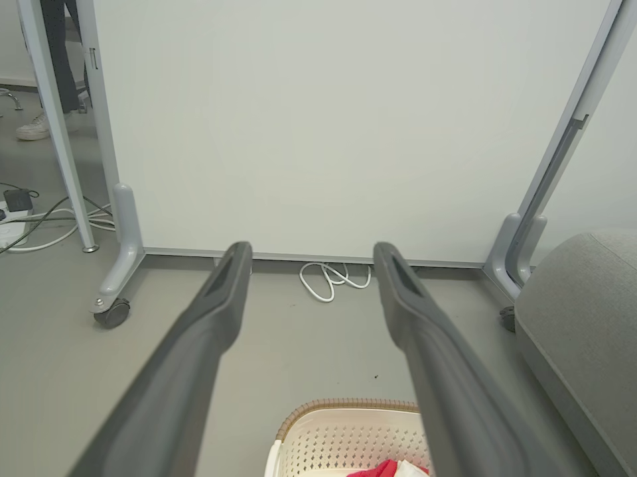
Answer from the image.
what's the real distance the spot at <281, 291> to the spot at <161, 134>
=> Somewhere around 447 millimetres.
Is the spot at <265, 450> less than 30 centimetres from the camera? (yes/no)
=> No.
